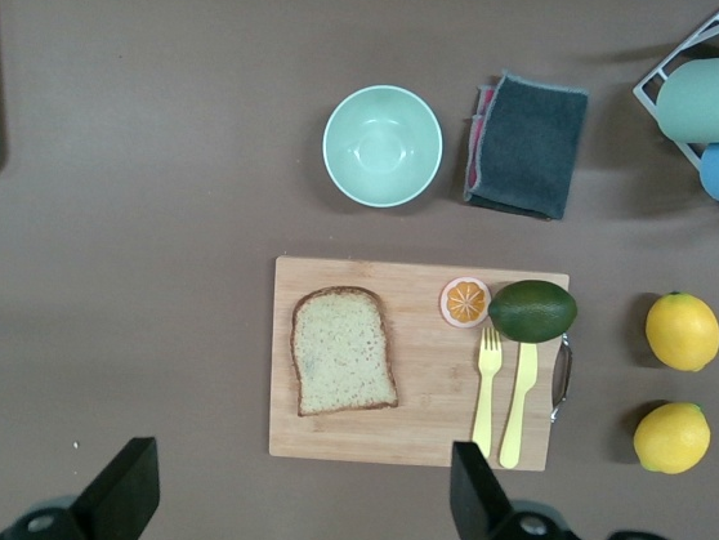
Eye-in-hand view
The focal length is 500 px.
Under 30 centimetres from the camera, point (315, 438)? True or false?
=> False
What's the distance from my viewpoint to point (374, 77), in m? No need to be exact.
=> Approximately 0.55 metres
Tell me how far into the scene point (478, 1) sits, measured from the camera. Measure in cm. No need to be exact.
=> Approximately 54 centimetres
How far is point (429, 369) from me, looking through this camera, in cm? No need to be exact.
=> Approximately 58 centimetres
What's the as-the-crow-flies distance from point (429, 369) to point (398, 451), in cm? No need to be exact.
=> Approximately 11 centimetres
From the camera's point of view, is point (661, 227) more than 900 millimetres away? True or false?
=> False
